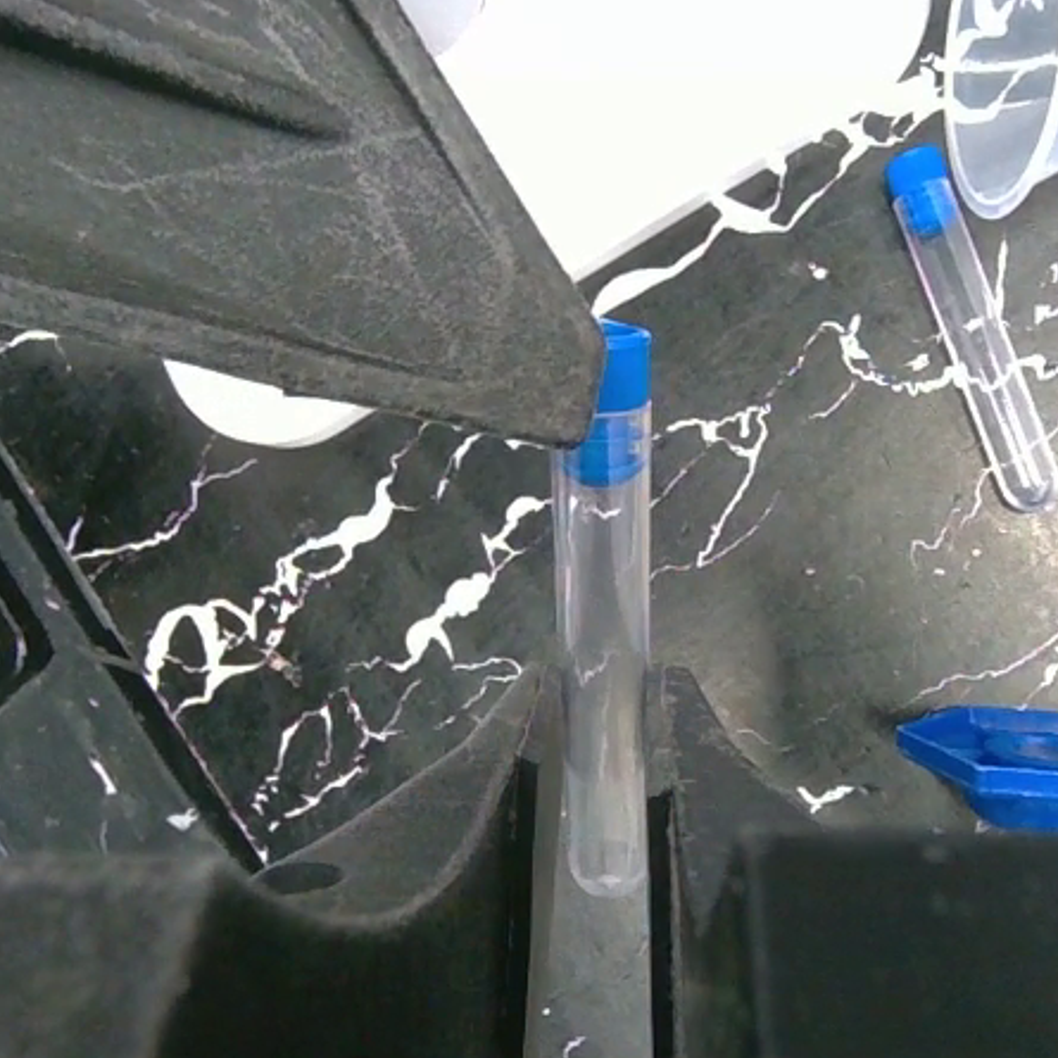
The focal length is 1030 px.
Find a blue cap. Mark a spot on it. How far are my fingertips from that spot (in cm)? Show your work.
Where the fingertips would meet: pixel (603, 689), depth ≈ 14.9 cm
Blue cap: pixel (918, 174), depth ≈ 22.8 cm
Forward = object depth − fingertip depth = 22.8 − 14.9 = 7.9 cm
Right of the fingertips ≈ 6.6 cm
Down from the fingertips ≈ -10.5 cm
Distance = √(forward² + right² + down²) = √(7.9² + 6.6² + (-10.5)²) = 14.7 cm
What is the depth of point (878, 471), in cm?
23.9
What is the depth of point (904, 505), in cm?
23.8
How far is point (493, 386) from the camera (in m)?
0.104
